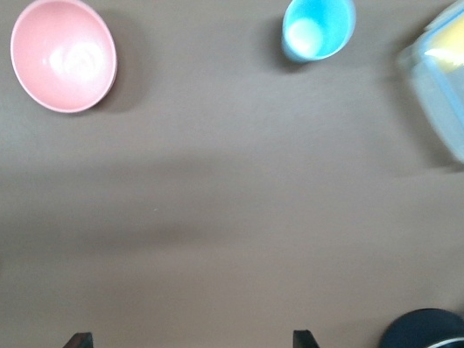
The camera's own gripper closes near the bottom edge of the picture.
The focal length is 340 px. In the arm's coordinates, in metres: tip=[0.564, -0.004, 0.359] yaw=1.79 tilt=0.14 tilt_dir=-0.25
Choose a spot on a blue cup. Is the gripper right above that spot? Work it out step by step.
Blue cup: pixel (319, 26)
Where the gripper would land: (222, 194)
Error right in the image ≈ 0.128 m
Error up in the image ≈ 0.226 m
Image right, in the arm's axes = (cos(yaw), sin(yaw)) = (cos(1.79), sin(1.79)) = (-0.217, 0.976)
Image up, in the arm's axes = (-sin(yaw), cos(yaw)) = (-0.976, -0.217)
Move = error right * image right + error up * image up = 0.128 * (-0.217, 0.976) + 0.226 * (-0.976, -0.217) = (-0.248, 0.076) m
Goal = tip + move = (0.564, -0.004) + (-0.248, 0.076) = (0.316, 0.072) m
Length of the move = sqrt((-0.248)^2 + 0.076^2) = 0.259 m
Lined up (within 0.02 m)? 0.259 >= 0.02, so no
